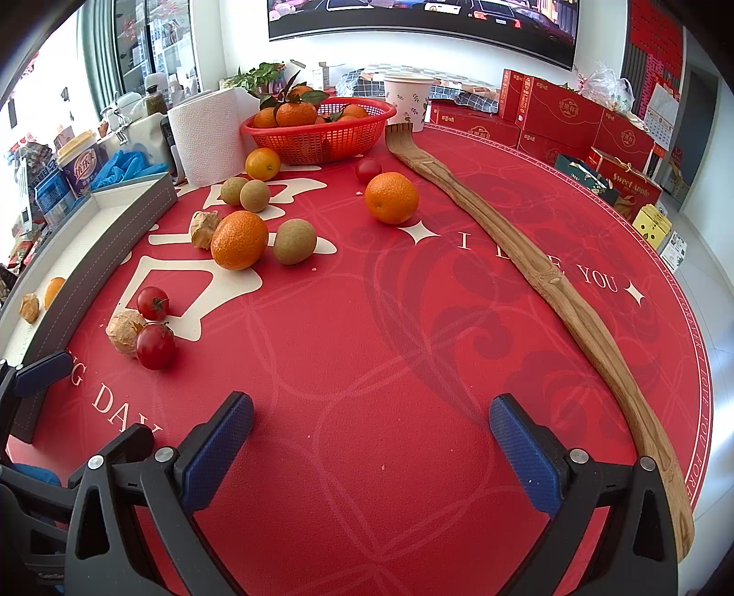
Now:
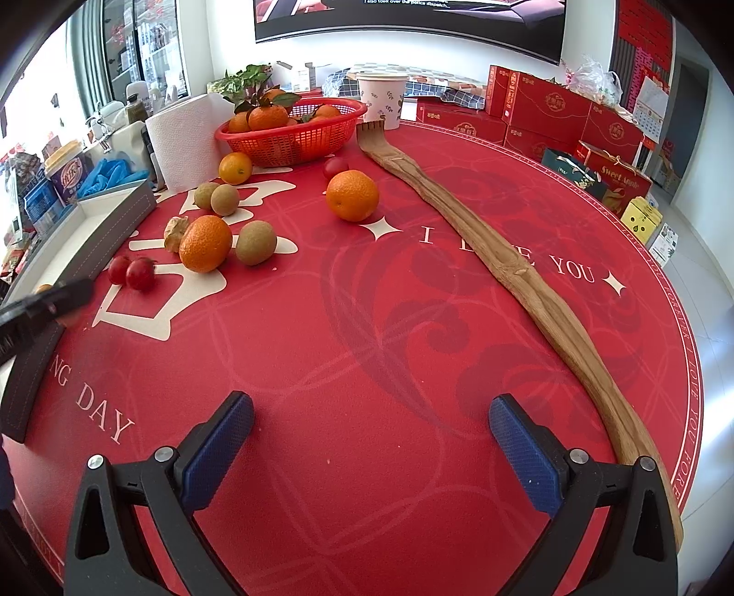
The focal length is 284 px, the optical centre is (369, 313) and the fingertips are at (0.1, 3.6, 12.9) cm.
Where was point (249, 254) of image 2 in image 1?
[290, 253]
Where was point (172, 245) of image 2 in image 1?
[200, 240]
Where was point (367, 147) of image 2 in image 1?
[395, 149]
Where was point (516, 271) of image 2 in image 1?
[551, 280]
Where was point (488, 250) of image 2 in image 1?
[524, 258]
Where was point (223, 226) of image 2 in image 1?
[260, 222]
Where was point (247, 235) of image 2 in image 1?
[287, 233]
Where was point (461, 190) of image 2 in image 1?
[492, 196]
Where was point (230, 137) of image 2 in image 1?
[257, 132]
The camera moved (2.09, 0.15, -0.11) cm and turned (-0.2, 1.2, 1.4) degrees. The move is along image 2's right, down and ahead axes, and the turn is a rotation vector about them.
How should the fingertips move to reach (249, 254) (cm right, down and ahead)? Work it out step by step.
In image 1: (290, 253)
Lens distortion: too large to triangulate
Depth by eye ≈ 15.2 cm
Right of the camera ≈ -7.0 cm
Down from the camera ≈ -3.4 cm
From the fingertips = (right, down, depth) - fingertips = (-7.0, -3.4, 15.2) - (0.1, 3.6, 12.9) = (-7.1, -7.0, 2.3) cm
Would closing now pinch that exact spot? no
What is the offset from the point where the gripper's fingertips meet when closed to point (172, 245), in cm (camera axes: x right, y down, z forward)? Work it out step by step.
In image 1: (200, 240)
Lens distortion: too large to triangulate
Depth by eye ≈ 16.2 cm
Right of the camera ≈ -14.1 cm
Down from the camera ≈ -4.9 cm
From the fingertips = (right, down, depth) - fingertips = (-14.1, -4.9, 16.2) - (0.1, 3.6, 12.9) = (-14.2, -8.5, 3.3) cm
Would closing now pinch that exact spot? no
